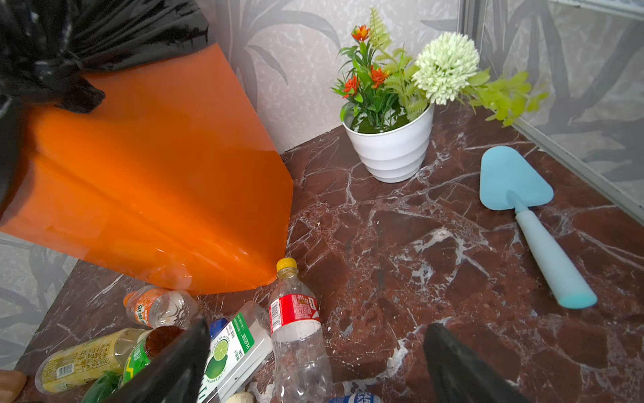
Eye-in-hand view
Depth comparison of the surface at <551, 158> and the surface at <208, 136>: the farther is the surface at <551, 158>.
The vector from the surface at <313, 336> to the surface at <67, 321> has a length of 65.4 cm.
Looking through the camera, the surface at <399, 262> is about 30.8 cm away.
